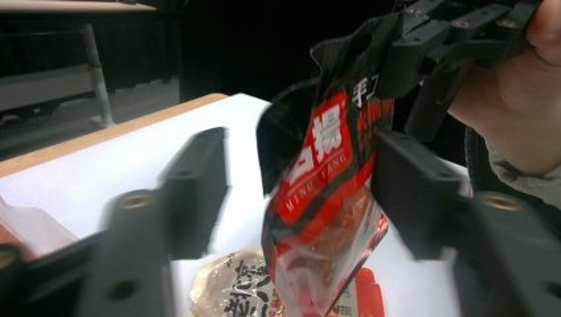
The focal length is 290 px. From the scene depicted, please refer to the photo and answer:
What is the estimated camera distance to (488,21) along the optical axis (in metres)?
0.13

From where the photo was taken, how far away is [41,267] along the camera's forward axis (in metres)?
0.06

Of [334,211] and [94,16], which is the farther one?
[94,16]

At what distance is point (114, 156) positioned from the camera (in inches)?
16.33

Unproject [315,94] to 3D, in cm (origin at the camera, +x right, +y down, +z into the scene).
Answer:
(1.1, -2.1, 9.3)

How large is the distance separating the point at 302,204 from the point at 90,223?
11.77 inches

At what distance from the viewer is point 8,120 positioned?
5.668 feet

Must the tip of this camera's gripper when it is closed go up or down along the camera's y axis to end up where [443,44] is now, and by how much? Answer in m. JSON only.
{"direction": "up", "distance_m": 0.047}

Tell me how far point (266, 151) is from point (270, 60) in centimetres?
118.3

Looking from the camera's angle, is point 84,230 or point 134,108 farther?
point 134,108

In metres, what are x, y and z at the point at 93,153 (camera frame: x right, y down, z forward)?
(-0.271, -0.007, 0.412)

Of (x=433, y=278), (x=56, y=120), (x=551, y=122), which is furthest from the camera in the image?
(x=56, y=120)

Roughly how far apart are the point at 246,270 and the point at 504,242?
0.24 m

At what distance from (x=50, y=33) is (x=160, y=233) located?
204.9 centimetres

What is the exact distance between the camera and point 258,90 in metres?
1.32

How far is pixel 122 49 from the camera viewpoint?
211.5 cm

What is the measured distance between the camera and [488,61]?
138mm

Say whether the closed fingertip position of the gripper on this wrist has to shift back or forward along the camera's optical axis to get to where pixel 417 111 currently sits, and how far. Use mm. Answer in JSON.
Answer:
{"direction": "forward", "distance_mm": 111}

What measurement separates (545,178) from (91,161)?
51.3 cm

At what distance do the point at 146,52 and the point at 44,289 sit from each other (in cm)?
260.7

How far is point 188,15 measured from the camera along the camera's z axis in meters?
1.34

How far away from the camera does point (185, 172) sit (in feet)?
0.26

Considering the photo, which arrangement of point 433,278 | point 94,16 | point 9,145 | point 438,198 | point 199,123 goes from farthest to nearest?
point 9,145, point 94,16, point 199,123, point 433,278, point 438,198

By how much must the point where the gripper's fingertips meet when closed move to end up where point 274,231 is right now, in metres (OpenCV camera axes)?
(-0.007, 0.030, -0.009)

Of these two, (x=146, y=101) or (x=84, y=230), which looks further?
(x=146, y=101)

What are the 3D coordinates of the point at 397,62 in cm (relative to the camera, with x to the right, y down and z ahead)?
(4.5, -3.7, 11.1)

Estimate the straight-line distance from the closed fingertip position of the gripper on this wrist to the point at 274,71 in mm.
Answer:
1160
